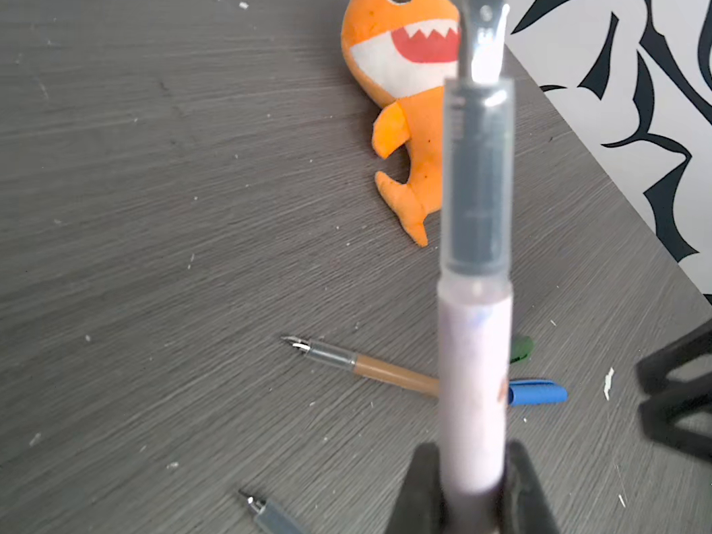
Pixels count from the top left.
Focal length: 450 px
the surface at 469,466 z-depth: 2.8 inches
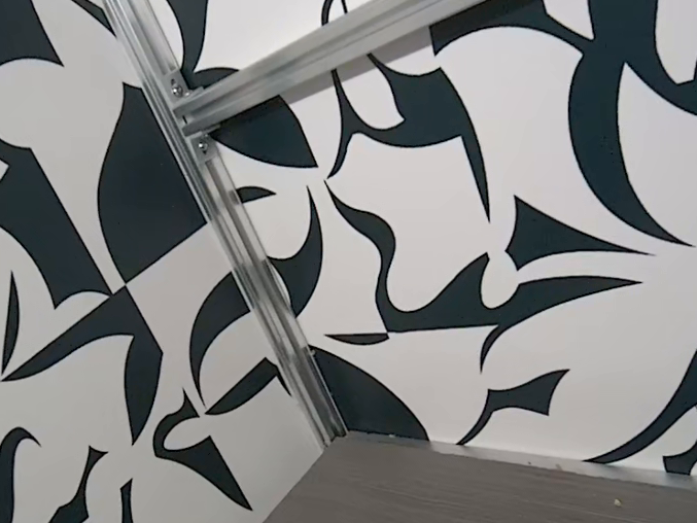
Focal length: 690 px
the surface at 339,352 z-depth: 32.9 inches
